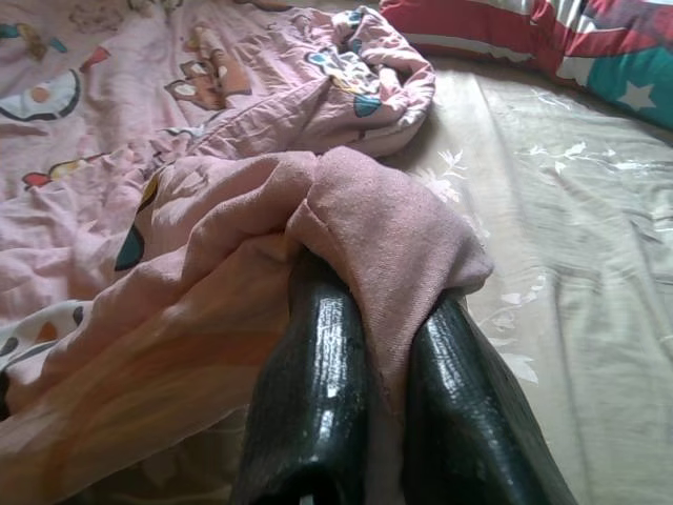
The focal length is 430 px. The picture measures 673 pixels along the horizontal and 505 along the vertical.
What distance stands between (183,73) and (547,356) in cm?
77.5

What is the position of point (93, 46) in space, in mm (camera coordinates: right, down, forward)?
(-489, -407, 839)

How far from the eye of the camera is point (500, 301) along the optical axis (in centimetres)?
47.4

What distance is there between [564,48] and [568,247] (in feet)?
1.75

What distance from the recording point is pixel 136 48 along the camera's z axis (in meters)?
0.79

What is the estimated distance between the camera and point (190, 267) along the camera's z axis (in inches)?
4.86

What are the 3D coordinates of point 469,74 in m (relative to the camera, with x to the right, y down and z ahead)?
(0.287, -0.388, 0.925)

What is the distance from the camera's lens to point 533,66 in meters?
0.93

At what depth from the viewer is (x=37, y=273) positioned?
411 millimetres

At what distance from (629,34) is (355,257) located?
974mm

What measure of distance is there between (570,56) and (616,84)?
0.354 ft

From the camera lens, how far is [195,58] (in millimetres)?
854

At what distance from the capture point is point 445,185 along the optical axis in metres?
0.63

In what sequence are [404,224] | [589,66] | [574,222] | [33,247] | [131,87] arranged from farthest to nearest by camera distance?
[589,66], [131,87], [574,222], [33,247], [404,224]

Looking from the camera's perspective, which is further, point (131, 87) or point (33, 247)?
point (131, 87)

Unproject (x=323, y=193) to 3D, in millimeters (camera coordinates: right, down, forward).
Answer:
(-3, -11, 79)

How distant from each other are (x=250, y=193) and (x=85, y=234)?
0.45 m

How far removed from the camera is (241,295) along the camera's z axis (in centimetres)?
11.2

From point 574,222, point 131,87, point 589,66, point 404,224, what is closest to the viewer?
point 404,224

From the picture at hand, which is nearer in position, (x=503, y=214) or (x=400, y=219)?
(x=400, y=219)

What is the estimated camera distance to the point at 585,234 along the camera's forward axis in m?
0.57

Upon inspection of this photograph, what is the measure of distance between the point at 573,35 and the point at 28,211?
0.98 meters

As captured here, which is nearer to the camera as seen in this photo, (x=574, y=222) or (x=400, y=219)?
(x=400, y=219)
